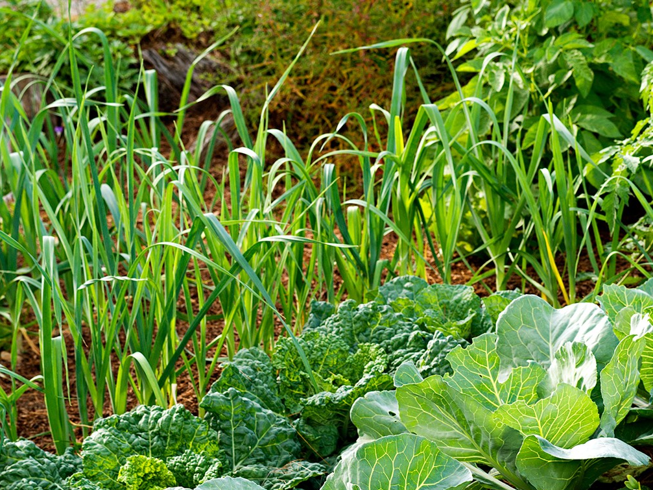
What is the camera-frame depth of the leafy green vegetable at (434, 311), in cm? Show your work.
Edge pixels: (377, 295), (493, 322)
True size across the view ≈ 22.2 cm
Size in the image = √((493 - 377)² + (322 - 295)²) = 119 px
Focal length ≈ 2830 px
Depth = focal length · true size / size in the image = 2830 · 22.2 / 119 = 527.9 cm
